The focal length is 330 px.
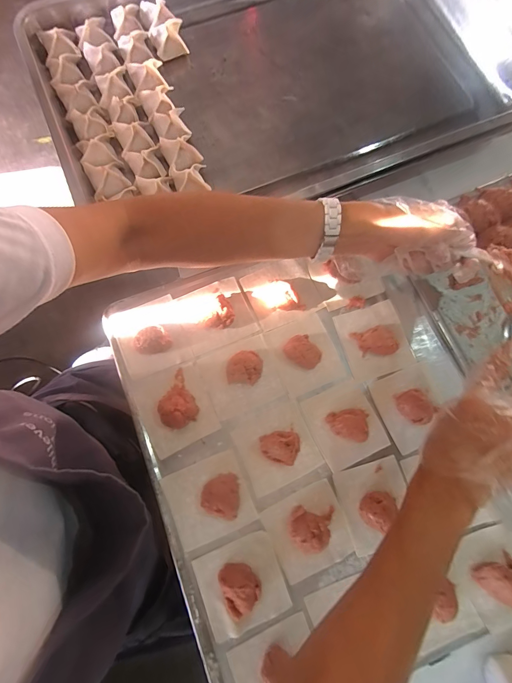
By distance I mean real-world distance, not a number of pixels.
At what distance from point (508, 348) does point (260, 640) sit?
14.17 inches

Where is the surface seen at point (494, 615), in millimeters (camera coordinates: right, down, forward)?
(235, 272, 371)

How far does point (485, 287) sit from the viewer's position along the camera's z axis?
443 millimetres

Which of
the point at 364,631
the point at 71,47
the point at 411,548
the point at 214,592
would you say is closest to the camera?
the point at 364,631

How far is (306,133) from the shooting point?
444 millimetres

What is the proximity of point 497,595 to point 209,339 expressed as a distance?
387 mm

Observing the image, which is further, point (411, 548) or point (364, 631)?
point (411, 548)

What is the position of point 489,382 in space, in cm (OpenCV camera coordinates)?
(19.2, 3.3, 30.0)

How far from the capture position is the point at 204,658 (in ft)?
1.081

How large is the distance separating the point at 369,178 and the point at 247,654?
1.724ft

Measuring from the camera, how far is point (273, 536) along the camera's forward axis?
364 mm

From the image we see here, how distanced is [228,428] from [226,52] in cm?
50.8

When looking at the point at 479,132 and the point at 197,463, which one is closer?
the point at 197,463

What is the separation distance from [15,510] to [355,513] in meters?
0.318

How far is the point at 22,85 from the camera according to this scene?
1200mm

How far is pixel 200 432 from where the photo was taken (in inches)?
14.74

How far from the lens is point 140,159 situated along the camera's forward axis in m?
0.383

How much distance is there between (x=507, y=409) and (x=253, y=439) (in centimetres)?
22.9

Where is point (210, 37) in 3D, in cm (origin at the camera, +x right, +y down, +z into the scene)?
(-6.8, -43.7, 45.6)

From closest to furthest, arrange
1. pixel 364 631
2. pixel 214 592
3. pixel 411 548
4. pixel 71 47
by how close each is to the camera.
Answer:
pixel 364 631
pixel 411 548
pixel 214 592
pixel 71 47

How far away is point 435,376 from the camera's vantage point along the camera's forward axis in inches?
16.09

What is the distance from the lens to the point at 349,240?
1.052 ft
